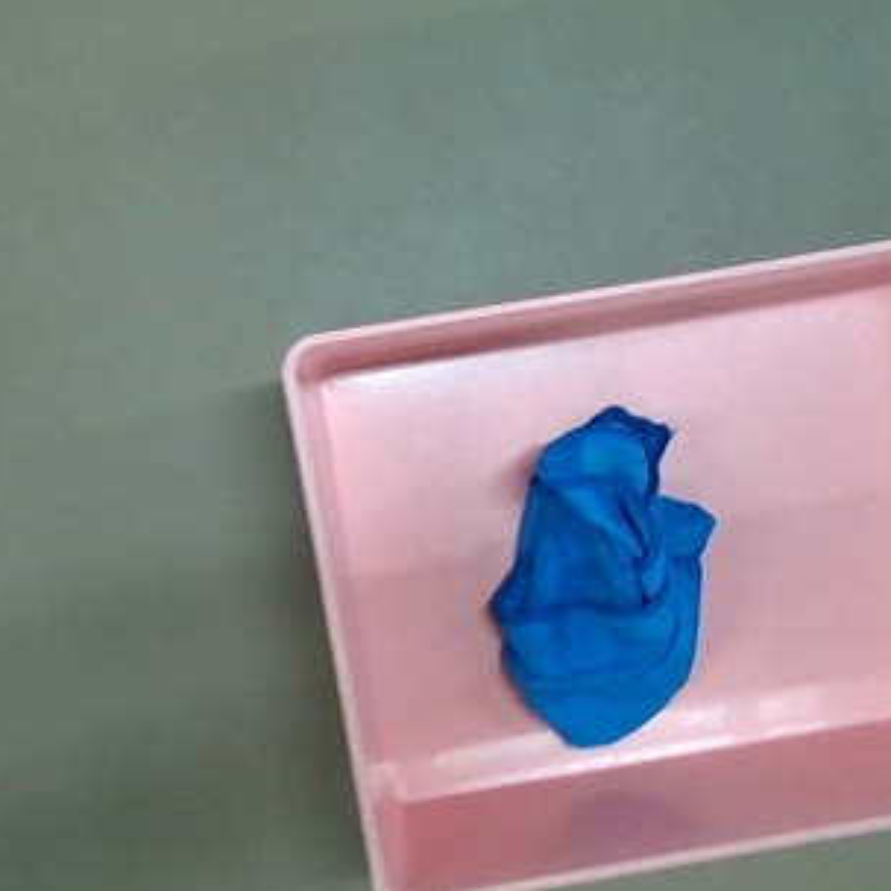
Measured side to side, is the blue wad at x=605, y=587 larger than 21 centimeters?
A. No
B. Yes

A

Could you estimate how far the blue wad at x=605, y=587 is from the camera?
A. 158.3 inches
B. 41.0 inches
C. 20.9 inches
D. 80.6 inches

C

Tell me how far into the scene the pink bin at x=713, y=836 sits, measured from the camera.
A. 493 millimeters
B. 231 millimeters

A

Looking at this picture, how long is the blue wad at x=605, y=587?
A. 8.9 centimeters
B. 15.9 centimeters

B

